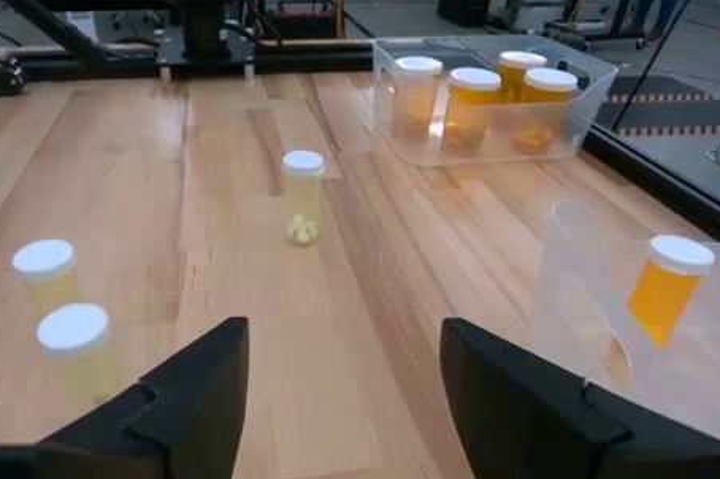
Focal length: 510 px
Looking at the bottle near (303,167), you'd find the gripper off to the right in this shot.
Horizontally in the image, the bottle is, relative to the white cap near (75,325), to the right.
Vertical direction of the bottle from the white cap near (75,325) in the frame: up
